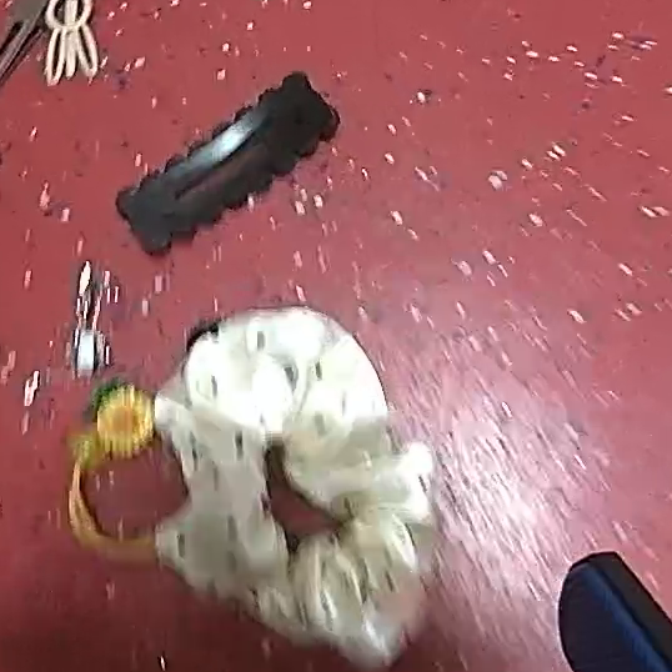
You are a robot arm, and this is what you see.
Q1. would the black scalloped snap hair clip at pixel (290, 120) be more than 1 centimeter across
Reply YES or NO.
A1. YES.

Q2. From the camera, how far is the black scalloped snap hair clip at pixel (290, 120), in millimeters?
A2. It's about 248 millimeters away.

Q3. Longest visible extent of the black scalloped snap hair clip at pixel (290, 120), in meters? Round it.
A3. Somewhere around 0.08 meters.

